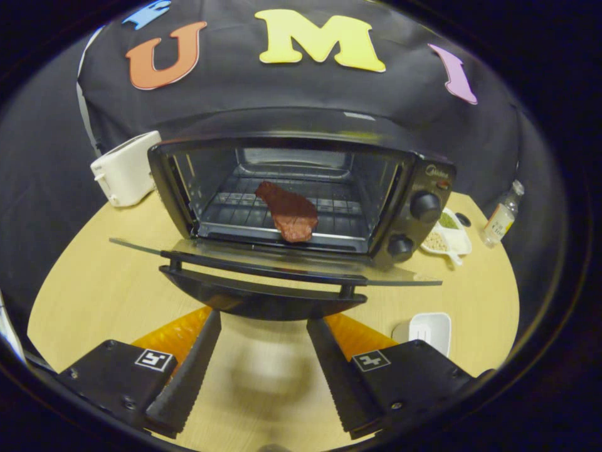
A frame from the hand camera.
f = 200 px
Question: For this image, determine the depth of the orange mat located at (x=173, y=332). Reply in plain English.
Answer: The estimated depth of the orange mat located at (x=173, y=332) from the camera is 84 mm.

Question: What's the range from the camera to the white toaster located at (x=126, y=170)? Reply in plain English.
Answer: From where the picture was taken, the white toaster located at (x=126, y=170) is about 319 mm away.

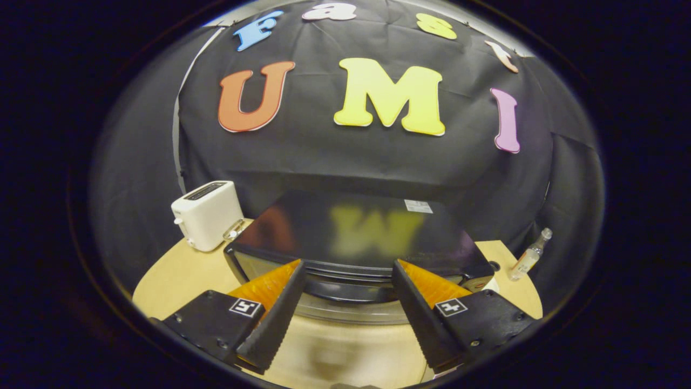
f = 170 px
Question: For this image, determine the depth of the black toaster oven located at (x=372, y=229). Reply in plain English.
Answer: The estimated depth of the black toaster oven located at (x=372, y=229) from the camera is 219 mm.

Question: What's the range from the camera to the white pop-up toaster located at (x=208, y=213)? Reply in plain English.
Answer: From where the picture was taken, the white pop-up toaster located at (x=208, y=213) is about 336 mm away.

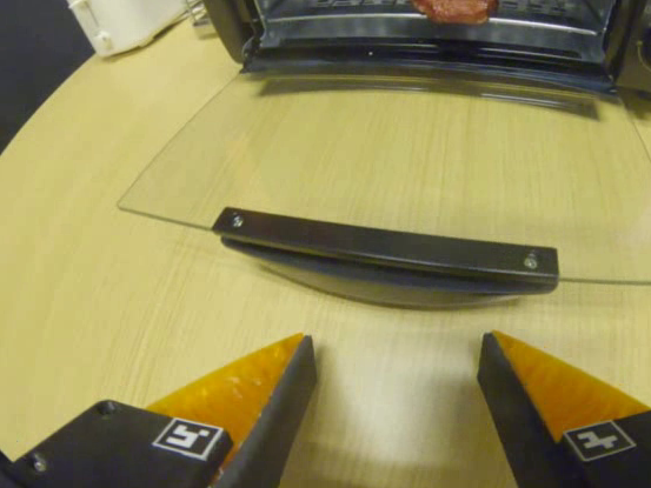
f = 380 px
Question: For this image, determine the depth of the dark door handle located at (x=387, y=247). Reply in plain English.
Answer: The estimated depth of the dark door handle located at (x=387, y=247) from the camera is 130 mm.

Question: What's the range from the camera to the spot at (x=347, y=41)? Reply in plain English.
Answer: From where the picture was taken, the spot at (x=347, y=41) is about 230 mm away.

